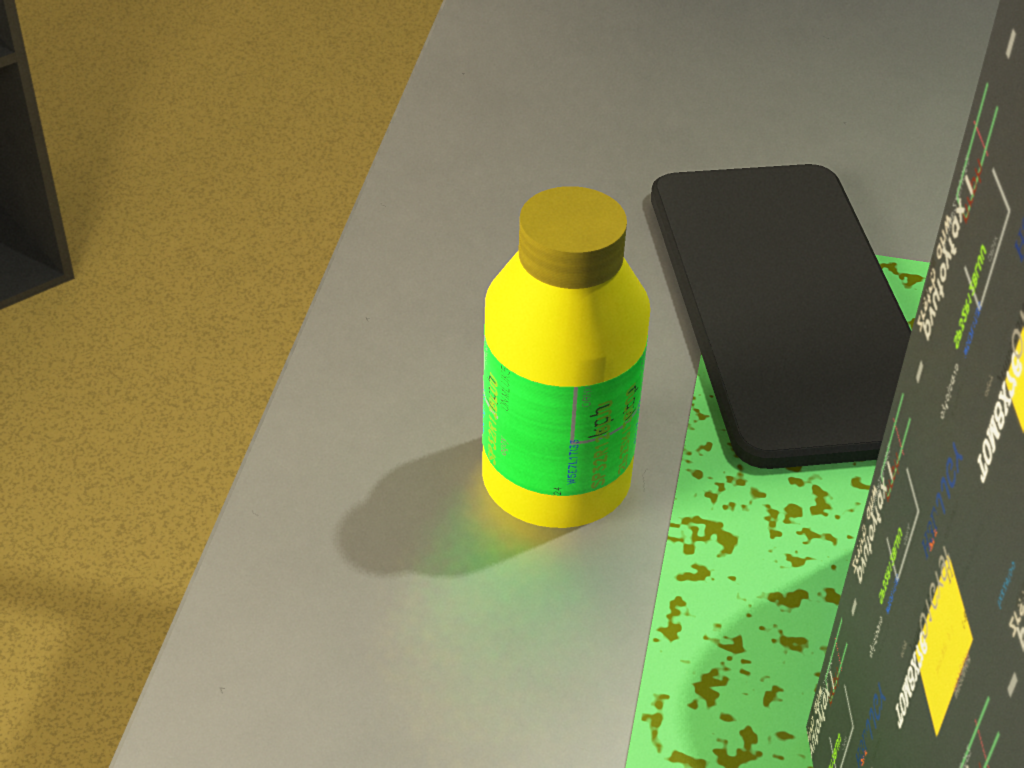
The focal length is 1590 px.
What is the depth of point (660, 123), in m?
0.66
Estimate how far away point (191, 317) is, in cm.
190.6
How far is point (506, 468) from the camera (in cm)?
48.9
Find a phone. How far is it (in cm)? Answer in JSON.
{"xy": [785, 310], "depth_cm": 56.2}
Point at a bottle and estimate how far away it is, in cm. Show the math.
Location: (564, 363)
Endpoints: (484, 354), (644, 359)
Size in pixels = √((644 - 484)² + (359 - 354)²) = 160 px
True size ≈ 4.7 cm
Distance from the camera = focal length · true size / size in pixels = 1590 · 4.7 / 160 = 46.7 cm
